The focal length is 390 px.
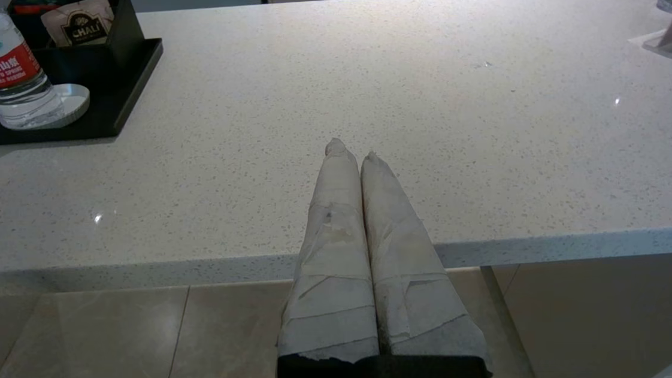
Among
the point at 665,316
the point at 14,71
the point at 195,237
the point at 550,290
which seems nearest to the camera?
the point at 195,237

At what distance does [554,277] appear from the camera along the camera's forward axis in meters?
0.908

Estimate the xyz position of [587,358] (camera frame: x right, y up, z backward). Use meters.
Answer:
(0.541, -0.366, -0.830)

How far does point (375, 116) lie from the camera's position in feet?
1.570

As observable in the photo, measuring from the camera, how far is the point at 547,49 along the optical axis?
0.579 m

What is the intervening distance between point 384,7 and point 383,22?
0.066 metres

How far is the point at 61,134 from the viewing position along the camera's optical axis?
46.4cm

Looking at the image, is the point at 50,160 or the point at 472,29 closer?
the point at 50,160

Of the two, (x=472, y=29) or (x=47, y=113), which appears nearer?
(x=47, y=113)

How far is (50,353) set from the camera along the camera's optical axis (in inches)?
43.23

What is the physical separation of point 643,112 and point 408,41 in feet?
1.063

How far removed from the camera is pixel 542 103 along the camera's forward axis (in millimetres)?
485

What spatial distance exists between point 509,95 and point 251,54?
1.254 feet

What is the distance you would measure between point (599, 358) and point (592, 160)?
1.964 feet

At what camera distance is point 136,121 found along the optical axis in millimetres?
489

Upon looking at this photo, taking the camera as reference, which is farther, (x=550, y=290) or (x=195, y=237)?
(x=550, y=290)

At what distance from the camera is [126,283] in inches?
13.77

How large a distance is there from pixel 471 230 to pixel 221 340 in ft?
3.263

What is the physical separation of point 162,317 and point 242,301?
0.825 ft

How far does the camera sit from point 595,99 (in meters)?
0.487

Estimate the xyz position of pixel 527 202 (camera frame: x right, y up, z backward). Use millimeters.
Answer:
(185, -13, -374)

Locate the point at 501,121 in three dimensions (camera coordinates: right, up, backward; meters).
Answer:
(0.196, 0.079, -0.461)

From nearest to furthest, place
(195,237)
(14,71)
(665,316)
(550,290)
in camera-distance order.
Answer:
(195,237) → (14,71) → (665,316) → (550,290)
